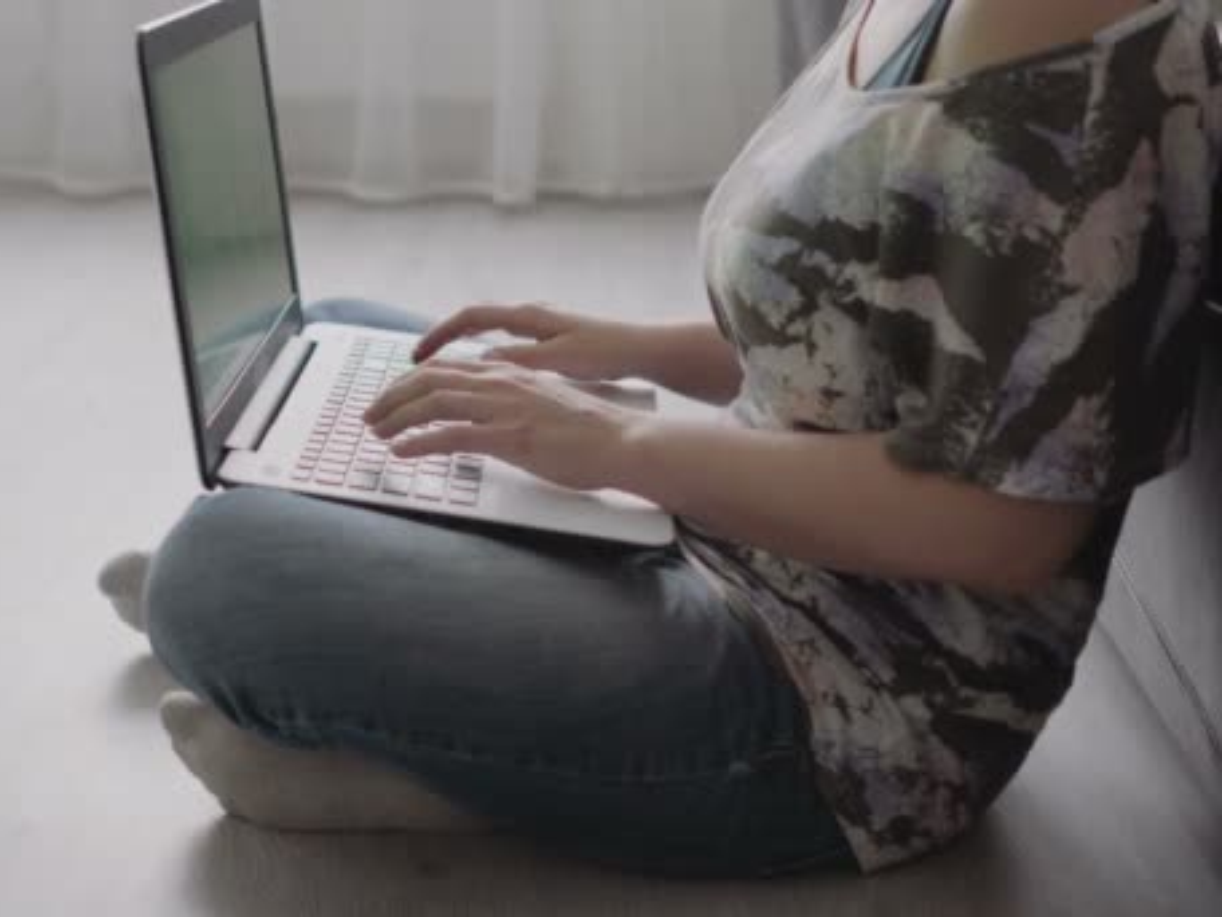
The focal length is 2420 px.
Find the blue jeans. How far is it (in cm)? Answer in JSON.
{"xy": [497, 674], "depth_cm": 115.9}
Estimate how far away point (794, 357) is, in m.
1.13
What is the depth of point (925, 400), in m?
1.09
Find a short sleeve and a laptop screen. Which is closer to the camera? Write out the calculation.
Short sleeve: at (1073, 304), depth ~ 102.1 cm
Laptop screen: at (223, 205), depth ~ 135.0 cm
Compare the depths: 102.1 < 135.0
Closer: short sleeve
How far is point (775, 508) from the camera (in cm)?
111.7
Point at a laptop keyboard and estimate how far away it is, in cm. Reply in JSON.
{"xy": [371, 454], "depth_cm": 129.5}
